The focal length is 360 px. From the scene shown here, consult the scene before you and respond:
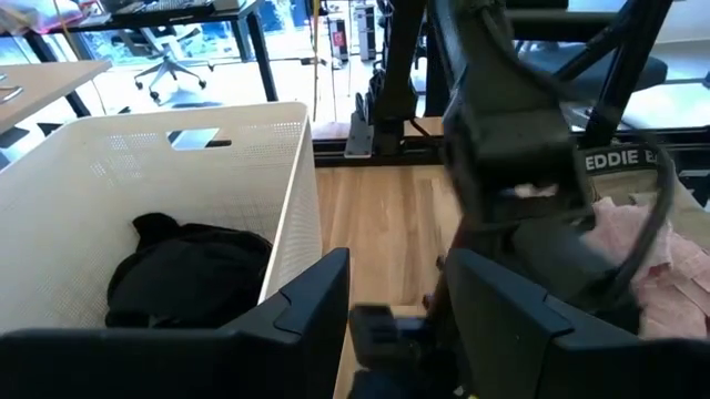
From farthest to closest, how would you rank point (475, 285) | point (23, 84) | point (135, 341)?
point (23, 84) > point (475, 285) > point (135, 341)

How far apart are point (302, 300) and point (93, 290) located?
18.70 inches

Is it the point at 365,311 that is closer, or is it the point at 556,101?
the point at 556,101

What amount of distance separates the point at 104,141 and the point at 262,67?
6.026 feet

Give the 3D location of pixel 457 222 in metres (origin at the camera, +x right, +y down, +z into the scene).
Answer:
(0.157, 0.029, 0.566)

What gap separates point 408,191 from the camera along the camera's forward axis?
63.4 centimetres

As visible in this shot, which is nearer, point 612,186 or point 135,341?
point 135,341

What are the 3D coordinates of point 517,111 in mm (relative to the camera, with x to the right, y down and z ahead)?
(101, -58, 226)

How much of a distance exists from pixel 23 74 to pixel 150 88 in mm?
1901

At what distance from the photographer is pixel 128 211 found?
496mm

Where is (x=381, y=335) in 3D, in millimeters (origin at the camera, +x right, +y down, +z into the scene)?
(18, 102, 278)

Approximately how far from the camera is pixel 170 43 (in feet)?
9.514

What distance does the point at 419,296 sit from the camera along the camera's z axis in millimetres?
467

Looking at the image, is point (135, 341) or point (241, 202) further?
point (241, 202)

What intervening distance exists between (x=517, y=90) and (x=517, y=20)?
700 millimetres

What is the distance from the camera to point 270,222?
512 millimetres

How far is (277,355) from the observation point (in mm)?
50

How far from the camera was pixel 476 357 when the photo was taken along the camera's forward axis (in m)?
0.084

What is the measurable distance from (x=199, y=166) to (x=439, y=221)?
1.185 ft

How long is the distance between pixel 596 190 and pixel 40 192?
0.719 metres

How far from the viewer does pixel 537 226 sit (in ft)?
0.696

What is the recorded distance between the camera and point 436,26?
0.288m

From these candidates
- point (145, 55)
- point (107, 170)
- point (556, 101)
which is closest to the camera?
point (556, 101)
